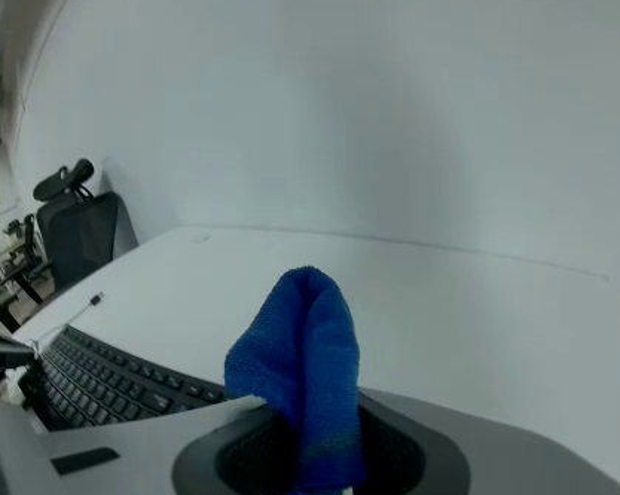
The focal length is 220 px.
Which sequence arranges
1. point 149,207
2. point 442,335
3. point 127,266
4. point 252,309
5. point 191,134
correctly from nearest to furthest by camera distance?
1. point 442,335
2. point 252,309
3. point 127,266
4. point 191,134
5. point 149,207

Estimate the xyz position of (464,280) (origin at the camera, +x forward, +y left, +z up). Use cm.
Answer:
(31.0, -24.6, -4.7)

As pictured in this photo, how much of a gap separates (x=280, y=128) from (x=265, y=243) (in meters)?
0.251

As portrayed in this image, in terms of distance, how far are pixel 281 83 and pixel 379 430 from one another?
1.793ft

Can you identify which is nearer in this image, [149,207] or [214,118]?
[214,118]

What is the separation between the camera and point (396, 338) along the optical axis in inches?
8.96

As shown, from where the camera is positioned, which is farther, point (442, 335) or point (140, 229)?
point (140, 229)

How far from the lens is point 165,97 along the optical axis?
545 mm

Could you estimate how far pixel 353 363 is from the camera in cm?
8.5

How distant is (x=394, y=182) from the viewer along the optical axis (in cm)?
40.7

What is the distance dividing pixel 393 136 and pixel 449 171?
0.119 m

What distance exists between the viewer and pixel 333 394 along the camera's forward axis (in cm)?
7.3

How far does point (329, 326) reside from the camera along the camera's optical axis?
9.4 centimetres

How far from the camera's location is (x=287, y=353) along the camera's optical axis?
0.089 m

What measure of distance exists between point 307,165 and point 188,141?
36.9 centimetres

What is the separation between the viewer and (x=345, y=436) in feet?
0.208

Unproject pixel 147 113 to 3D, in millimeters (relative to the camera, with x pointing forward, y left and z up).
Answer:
(594, 510, 432)

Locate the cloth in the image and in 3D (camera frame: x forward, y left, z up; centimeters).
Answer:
(298, 347), at (9.2, 0.6, -4.3)
